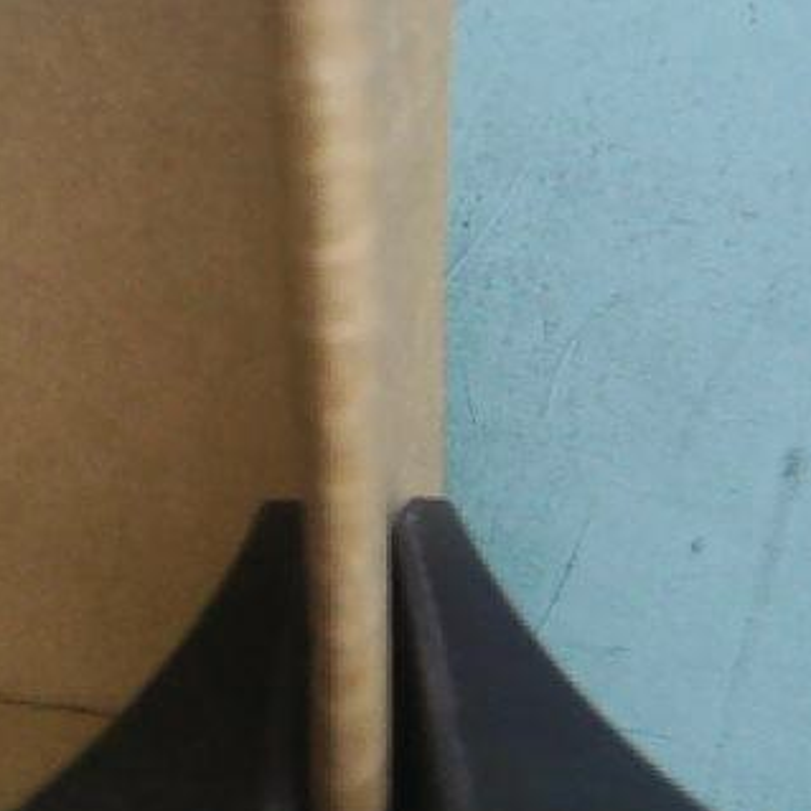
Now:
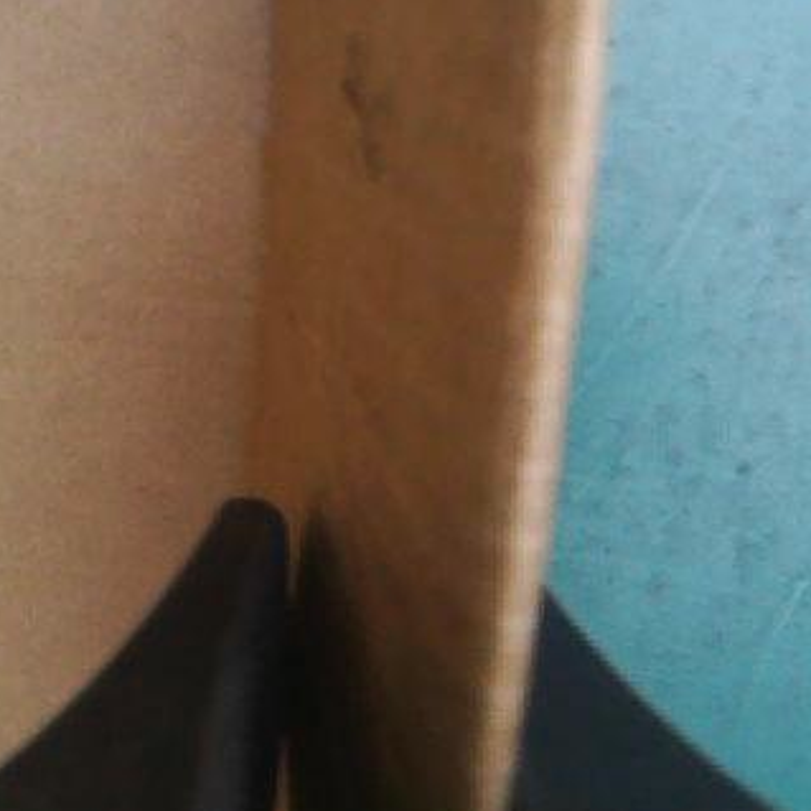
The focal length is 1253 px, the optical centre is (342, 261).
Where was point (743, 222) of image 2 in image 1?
[557, 173]
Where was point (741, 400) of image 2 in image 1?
[559, 249]
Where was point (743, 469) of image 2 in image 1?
[561, 280]
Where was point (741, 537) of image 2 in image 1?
[560, 312]
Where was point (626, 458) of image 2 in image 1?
[509, 273]
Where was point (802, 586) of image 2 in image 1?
[589, 336]
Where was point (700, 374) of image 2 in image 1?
[541, 237]
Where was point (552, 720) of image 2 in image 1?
on the gripper
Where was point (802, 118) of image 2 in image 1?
[580, 132]
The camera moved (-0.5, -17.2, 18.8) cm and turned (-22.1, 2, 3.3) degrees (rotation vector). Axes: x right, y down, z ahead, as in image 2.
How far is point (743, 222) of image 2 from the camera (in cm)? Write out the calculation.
In image 1: (557, 173)
Lens distortion: small
Corrected for the turn = (557, 173) rotated by (22.1, -2, -3.3) degrees = (512, -364)
Shift in y = -364 - 222 = -586 px
Pixels from centre = -364 - 261 = -625 px
Depth = (focal length * move down - pixels from centre * move ahead) / shift = (1253 * (-17.2) - (-625) * 18.8) / (-586) = (-21551.6 - (-11750)) / (-586) = -9801.6 / (-586) = 16.7 cm
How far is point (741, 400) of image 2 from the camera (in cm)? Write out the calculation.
In image 1: (559, 249)
Lens distortion: small
Corrected for the turn = (559, 249) rotated by (22.1, -2, -3.3) degrees = (514, -273)
Shift in y = -273 - 400 = -673 px
Pixels from centre = -273 - 261 = -534 px
Depth = (focal length * move down - pixels from centre * move ahead) / shift = (1253 * (-17.2) - (-534) * 18.8) / (-673) = (-21551.6 - (-10039.2)) / (-673) = -11512.4 / (-673) = 17.1 cm
